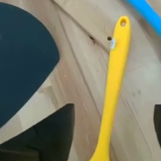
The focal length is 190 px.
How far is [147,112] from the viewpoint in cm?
17.6

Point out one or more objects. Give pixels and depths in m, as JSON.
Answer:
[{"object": "yellow handle", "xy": [111, 85], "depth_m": 0.171}]

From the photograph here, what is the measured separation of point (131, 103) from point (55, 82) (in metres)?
0.081

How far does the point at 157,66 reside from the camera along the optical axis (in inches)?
7.22

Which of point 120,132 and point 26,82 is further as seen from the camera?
point 26,82

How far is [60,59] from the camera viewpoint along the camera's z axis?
8.06 inches

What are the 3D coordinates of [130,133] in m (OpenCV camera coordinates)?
(0.048, 0.051, 0.176)

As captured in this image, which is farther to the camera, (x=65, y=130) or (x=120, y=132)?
(x=120, y=132)

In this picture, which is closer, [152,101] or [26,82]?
[152,101]

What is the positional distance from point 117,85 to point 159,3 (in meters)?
0.106

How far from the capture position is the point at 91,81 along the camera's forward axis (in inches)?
7.61

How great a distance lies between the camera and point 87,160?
0.179m

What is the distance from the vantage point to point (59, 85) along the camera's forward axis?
0.199 metres

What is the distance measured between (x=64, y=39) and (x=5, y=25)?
60 mm

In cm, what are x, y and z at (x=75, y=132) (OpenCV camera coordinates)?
(-0.4, 5.1, 18.6)

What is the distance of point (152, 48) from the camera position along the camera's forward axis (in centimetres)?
18.8

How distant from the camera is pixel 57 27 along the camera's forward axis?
0.696 ft

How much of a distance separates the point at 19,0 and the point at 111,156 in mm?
202
